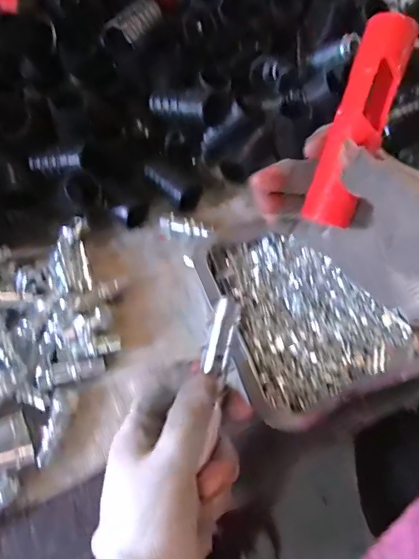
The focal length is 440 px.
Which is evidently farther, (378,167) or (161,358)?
(161,358)

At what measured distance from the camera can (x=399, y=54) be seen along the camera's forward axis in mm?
246

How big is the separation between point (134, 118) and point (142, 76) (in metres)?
0.047

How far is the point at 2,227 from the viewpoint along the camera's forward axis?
43.9 cm

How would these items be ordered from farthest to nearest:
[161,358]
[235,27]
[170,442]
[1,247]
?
1. [235,27]
2. [1,247]
3. [161,358]
4. [170,442]

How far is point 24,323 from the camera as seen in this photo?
0.356m

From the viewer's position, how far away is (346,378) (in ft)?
1.130

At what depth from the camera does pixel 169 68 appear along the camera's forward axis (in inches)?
18.07

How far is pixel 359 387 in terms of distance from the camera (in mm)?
337

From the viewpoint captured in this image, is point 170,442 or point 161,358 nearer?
point 170,442

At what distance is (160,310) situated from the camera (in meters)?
0.399

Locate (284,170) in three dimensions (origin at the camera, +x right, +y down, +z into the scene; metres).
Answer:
(0.047, -0.067, 0.272)

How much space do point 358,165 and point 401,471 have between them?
575 millimetres

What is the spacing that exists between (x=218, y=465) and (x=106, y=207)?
0.270 m

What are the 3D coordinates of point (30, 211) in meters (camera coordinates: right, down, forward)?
(-0.178, -0.067, 0.438)

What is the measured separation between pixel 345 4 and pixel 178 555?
1.733 ft

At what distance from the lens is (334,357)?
13.95 inches

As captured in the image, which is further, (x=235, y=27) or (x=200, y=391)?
(x=235, y=27)

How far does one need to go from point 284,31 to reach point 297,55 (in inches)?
1.13

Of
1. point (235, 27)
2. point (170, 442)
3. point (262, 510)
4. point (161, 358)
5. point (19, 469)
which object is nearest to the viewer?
point (170, 442)

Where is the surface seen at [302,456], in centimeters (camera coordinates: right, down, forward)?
(18.1, 34.5, 85.6)

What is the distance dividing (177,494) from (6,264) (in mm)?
282

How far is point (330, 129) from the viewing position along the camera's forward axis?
26.3 centimetres
